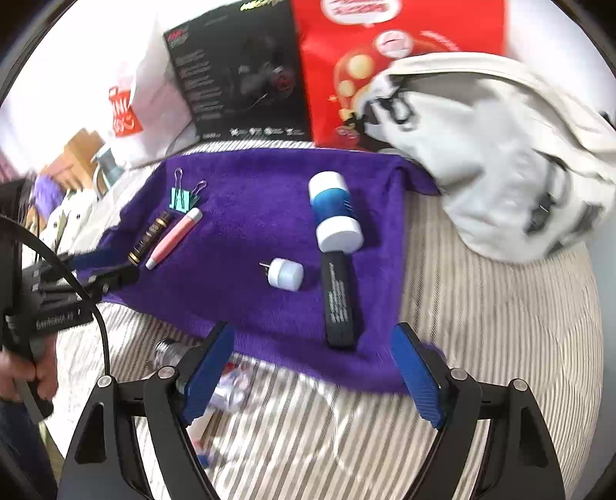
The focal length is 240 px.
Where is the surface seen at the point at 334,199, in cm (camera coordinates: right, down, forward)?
(1.8, -5.2, 19.5)

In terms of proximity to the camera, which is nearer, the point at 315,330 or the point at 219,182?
the point at 315,330

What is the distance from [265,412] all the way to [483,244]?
0.234m

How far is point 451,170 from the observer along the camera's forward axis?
6.22 inches

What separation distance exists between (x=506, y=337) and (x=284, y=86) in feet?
1.223

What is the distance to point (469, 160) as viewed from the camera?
0.146 meters

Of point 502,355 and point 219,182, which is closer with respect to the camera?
point 502,355

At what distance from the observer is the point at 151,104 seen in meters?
0.248

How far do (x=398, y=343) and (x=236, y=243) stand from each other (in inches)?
7.04

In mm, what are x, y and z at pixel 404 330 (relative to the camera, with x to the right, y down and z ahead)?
(43, 32, 102)

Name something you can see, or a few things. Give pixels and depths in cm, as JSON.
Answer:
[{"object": "black flat bar", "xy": [341, 303], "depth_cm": 17.2}, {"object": "soft striped bed", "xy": [481, 327], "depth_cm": 16.0}]

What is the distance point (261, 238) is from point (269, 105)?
202 millimetres

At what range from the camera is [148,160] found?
13.68 inches

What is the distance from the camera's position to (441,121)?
142 millimetres

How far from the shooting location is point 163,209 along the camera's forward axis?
10.69 inches

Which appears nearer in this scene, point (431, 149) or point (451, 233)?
point (431, 149)

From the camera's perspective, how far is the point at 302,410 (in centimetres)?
14.8

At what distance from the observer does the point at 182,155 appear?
0.283 meters
